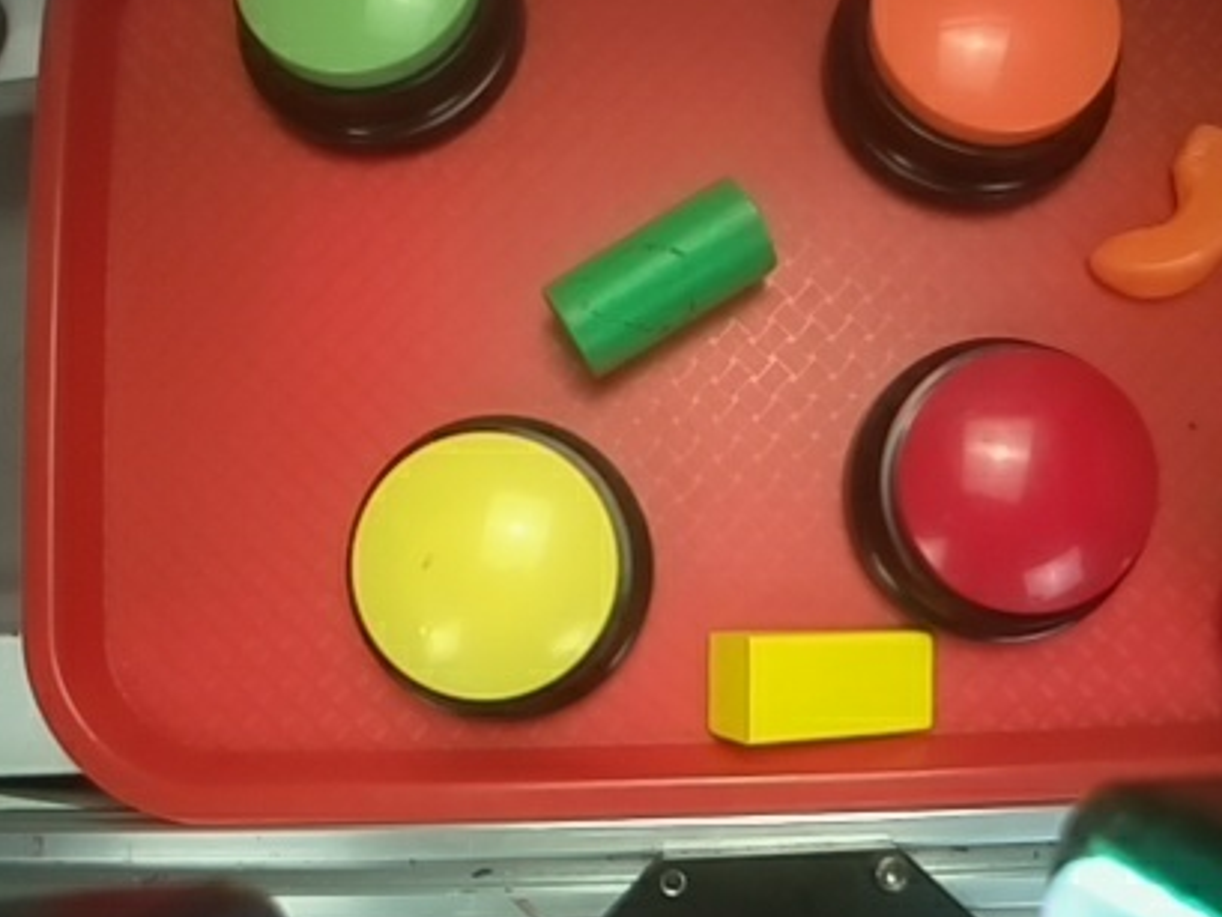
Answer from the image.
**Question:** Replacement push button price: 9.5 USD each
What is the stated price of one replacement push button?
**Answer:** 9.5 USD

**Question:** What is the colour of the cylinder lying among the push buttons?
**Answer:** The cylinder is green.

**Question:** Width of the red button at (1014, 482) please.
**Answer:** Around 0.073 m across.

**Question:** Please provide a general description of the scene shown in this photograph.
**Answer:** A red tray holds four large dome-shaped push buttons with black bases, coloured green, orange, yellow and red. A green cylinder, a yellow rectangular block and a curved orange object also lie on the tray. A metal rail with a dark bracket is visible below the tray.

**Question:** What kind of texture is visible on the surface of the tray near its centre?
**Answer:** A woven, crosshatched pattern.

**Question:** How far away does the tray at (115, 455) sit from the point where this was shot?
**Answer:** The tray at (115, 455) sits about 0.290 m away.

